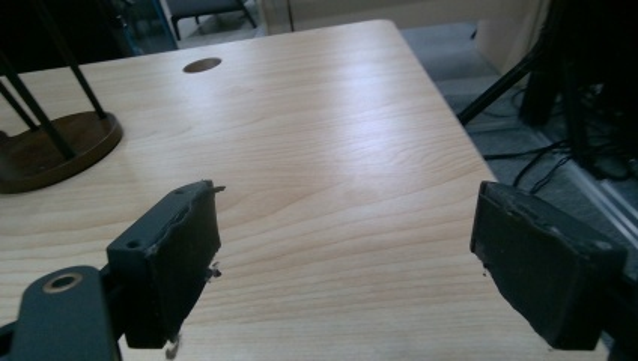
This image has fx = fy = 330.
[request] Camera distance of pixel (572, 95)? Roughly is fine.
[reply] 110 cm
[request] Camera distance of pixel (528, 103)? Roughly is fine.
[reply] 129 cm
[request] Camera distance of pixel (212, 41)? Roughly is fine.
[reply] 295 cm
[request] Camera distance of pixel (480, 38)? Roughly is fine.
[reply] 192 cm
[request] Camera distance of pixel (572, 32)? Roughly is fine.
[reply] 105 cm
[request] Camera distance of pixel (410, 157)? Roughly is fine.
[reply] 21 cm
